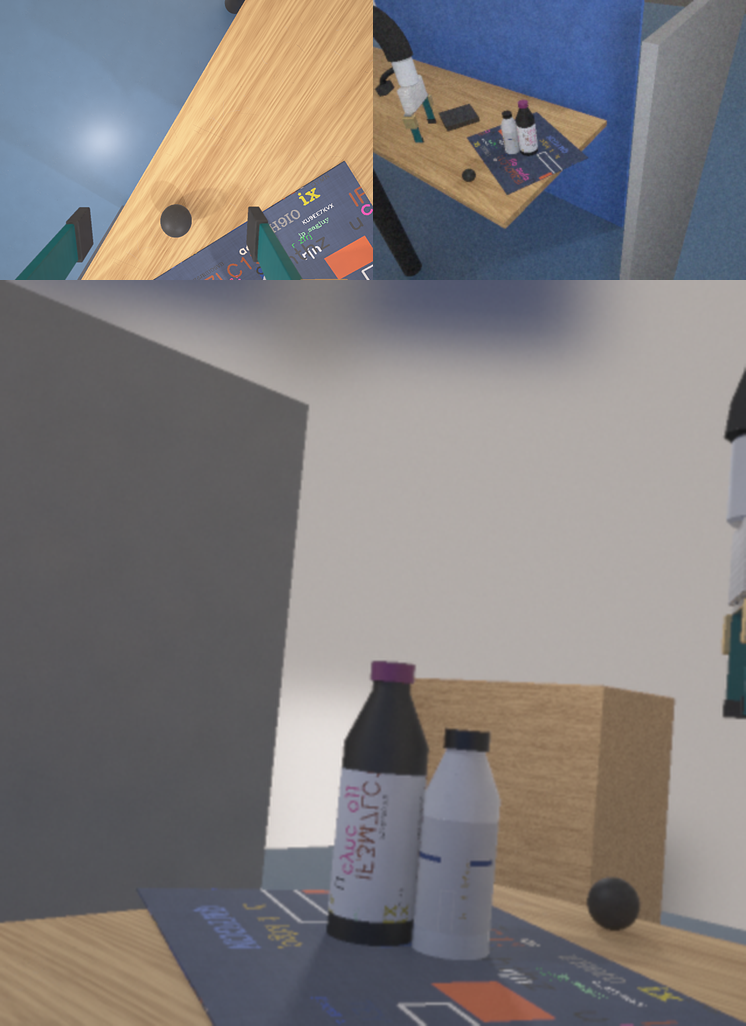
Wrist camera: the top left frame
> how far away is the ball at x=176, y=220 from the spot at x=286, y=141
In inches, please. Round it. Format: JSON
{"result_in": 7}
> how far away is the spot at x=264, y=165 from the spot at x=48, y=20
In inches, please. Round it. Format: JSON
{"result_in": 45}
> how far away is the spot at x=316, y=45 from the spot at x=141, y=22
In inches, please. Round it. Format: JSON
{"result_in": 36}
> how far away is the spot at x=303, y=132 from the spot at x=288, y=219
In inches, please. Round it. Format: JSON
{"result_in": 5}
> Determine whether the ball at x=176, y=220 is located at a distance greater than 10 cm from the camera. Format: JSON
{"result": true}
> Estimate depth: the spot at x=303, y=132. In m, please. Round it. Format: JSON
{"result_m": 0.29}
